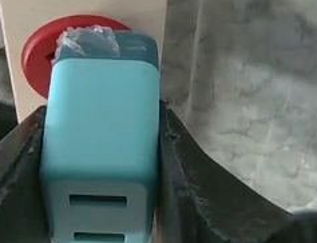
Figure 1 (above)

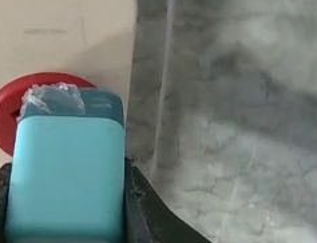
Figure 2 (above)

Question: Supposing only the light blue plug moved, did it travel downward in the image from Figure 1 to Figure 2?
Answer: yes

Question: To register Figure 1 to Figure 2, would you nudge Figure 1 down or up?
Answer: down

